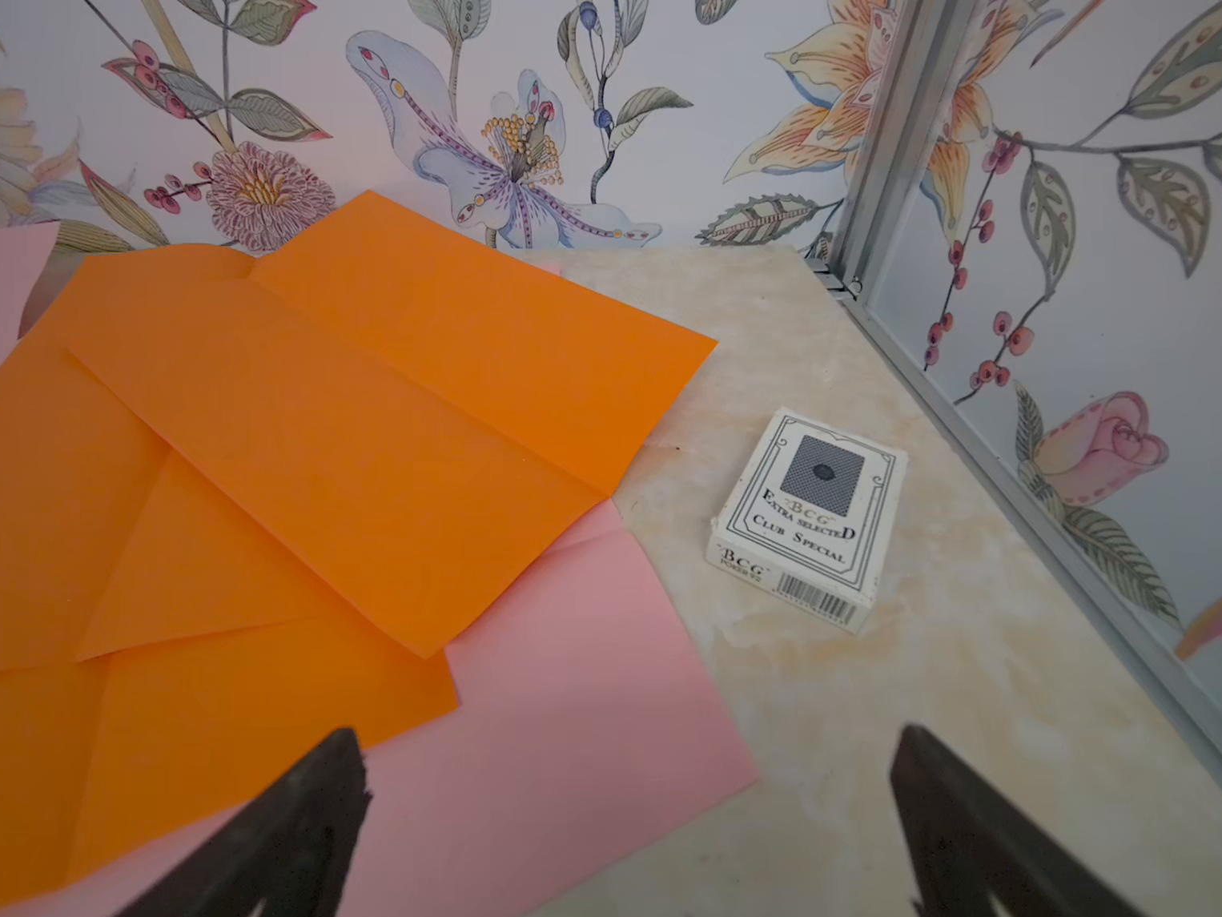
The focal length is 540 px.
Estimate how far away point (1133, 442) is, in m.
0.28
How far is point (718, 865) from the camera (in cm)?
15.6
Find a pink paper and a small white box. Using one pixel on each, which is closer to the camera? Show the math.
Pink paper: pixel (588, 749), depth ≈ 17.5 cm
Small white box: pixel (801, 525), depth ≈ 22.5 cm
Compare the depths: 17.5 < 22.5
Closer to the camera: pink paper
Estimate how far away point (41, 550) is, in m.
0.21
